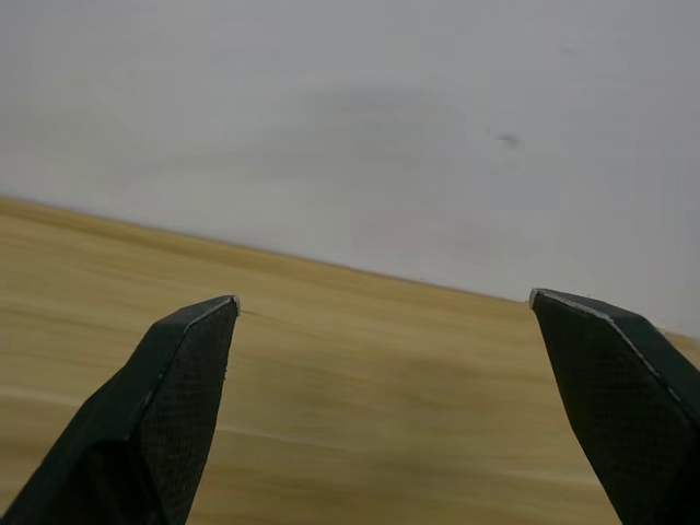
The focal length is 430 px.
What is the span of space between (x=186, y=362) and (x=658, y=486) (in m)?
0.076

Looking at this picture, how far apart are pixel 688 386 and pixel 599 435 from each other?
0.068 ft

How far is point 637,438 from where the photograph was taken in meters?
0.068

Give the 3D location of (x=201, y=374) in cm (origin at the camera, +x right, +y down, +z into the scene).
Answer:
(-2.8, 2.1, 7.9)

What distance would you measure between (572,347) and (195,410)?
7.3cm

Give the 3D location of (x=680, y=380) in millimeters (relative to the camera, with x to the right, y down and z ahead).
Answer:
(49, 17, 62)

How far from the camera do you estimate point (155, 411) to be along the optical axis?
0.204 ft

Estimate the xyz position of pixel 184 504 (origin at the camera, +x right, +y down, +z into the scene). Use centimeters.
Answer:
(-2.8, 4.0, 7.1)

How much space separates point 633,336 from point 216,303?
8.0 centimetres

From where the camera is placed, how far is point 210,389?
0.276ft

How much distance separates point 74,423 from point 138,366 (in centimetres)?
1.1

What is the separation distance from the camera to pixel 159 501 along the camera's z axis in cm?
6.3

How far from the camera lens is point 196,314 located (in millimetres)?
83

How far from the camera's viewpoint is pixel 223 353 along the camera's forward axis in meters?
0.094

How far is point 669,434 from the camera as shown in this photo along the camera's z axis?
0.061m

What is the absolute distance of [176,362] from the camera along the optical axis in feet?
0.224

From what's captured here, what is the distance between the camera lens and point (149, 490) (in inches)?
2.43
